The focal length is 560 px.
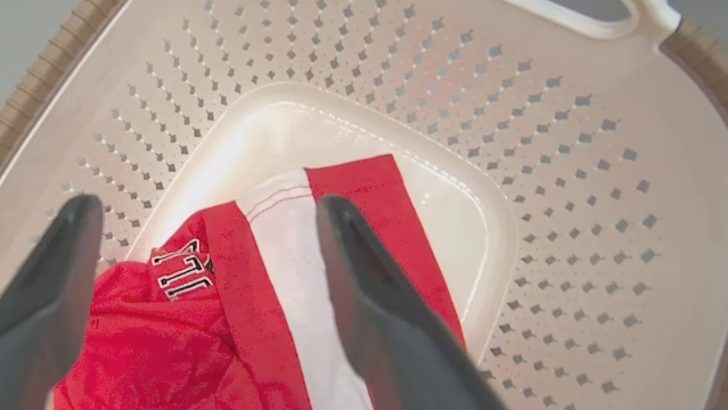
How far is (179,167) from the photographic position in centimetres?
29.7

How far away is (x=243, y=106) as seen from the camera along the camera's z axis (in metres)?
0.309

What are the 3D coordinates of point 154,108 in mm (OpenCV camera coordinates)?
(-96, -45, 245)

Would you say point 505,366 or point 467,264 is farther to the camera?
point 467,264

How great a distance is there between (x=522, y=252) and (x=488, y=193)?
3.5cm

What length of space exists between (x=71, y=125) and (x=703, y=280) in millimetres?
224

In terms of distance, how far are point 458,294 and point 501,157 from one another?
77mm

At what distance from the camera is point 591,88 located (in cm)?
23.0

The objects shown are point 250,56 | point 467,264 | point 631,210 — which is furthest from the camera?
point 467,264

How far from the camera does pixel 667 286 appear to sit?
21.8cm

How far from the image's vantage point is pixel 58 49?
6.83 inches

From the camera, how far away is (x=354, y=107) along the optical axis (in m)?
0.317

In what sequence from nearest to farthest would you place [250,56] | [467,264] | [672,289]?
[672,289]
[250,56]
[467,264]

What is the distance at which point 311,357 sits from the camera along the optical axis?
27.4cm

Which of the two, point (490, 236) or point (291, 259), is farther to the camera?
point (490, 236)

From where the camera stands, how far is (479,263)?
0.326 m

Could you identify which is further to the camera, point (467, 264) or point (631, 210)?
point (467, 264)

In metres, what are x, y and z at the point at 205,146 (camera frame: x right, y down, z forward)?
(-0.088, -0.033, 0.305)

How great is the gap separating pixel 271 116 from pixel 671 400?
218 millimetres

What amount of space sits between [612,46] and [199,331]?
210 millimetres

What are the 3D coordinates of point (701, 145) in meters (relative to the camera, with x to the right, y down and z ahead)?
(0.108, -0.020, 0.209)

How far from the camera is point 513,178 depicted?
30.6 centimetres

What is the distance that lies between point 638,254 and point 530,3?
0.103m
